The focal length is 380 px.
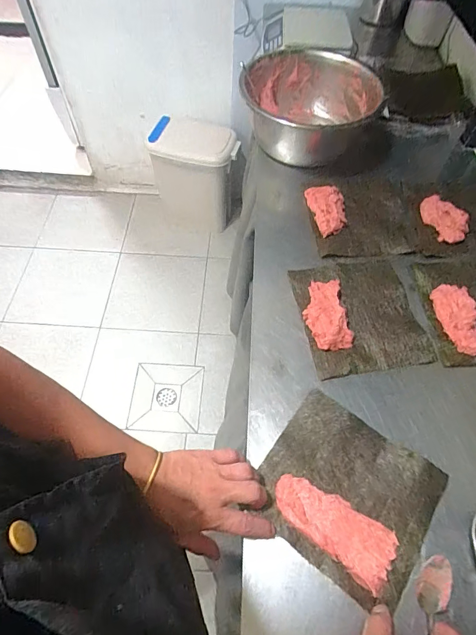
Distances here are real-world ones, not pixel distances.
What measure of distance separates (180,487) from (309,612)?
19.4 centimetres

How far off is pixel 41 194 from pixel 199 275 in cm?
89.4

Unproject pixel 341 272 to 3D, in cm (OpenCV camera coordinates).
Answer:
(17.7, -7.8, 64.8)

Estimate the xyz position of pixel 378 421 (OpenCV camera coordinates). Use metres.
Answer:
(0.193, 0.143, 0.518)

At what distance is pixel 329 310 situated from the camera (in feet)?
1.93

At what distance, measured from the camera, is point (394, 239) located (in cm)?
69.6

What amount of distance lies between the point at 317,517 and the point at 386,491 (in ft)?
0.32

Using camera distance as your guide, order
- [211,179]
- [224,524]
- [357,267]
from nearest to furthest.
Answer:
1. [224,524]
2. [357,267]
3. [211,179]

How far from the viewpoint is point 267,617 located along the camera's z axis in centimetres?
40.4

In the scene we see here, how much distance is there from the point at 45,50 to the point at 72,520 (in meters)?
1.77

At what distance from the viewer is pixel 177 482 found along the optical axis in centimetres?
41.9

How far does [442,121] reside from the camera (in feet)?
2.75

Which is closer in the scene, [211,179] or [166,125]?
[166,125]

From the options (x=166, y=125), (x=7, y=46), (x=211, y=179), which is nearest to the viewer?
(x=166, y=125)

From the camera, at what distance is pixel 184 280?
5.467 feet

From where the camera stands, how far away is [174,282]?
1663 mm

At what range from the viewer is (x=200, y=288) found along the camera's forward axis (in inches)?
64.56

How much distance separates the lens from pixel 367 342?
583mm

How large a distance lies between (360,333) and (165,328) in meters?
1.05

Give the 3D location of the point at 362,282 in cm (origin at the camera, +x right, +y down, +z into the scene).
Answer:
(21.2, -5.9, 64.2)

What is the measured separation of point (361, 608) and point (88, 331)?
1.30 m

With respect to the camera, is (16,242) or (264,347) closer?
(264,347)

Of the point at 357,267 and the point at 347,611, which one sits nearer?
the point at 347,611
